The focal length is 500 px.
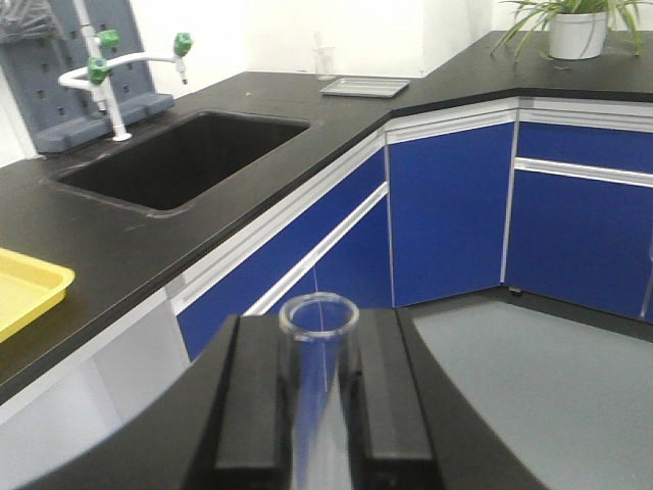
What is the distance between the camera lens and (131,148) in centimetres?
128.5

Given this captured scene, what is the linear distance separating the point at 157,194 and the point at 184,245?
61.3 cm

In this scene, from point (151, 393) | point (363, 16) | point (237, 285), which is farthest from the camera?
point (363, 16)

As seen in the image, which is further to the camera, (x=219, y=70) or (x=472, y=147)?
(x=219, y=70)

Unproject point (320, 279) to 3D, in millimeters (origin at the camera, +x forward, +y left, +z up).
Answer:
(1215, -11, -136)

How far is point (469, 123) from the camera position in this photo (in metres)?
1.382

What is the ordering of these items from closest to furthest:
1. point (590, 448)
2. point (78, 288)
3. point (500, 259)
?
point (78, 288) → point (590, 448) → point (500, 259)

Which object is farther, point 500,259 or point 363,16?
point 500,259

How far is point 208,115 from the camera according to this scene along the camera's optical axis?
1.464 meters

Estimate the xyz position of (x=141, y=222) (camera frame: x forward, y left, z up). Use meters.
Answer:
(0.903, 0.313, 0.002)

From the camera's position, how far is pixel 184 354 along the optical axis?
88.0 centimetres

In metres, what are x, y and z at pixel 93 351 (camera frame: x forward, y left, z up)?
(0.686, 0.302, -0.174)

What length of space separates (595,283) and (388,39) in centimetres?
95.7

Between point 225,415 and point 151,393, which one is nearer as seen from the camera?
point 225,415

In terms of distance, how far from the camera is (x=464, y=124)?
54.36 inches

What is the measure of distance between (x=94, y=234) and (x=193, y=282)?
200 mm

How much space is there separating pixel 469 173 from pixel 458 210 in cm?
12.4

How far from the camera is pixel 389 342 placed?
110 millimetres

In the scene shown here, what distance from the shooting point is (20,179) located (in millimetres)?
1156

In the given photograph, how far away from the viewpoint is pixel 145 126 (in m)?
1.403

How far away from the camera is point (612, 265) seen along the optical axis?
4.791 feet

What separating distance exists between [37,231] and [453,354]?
118.6 cm
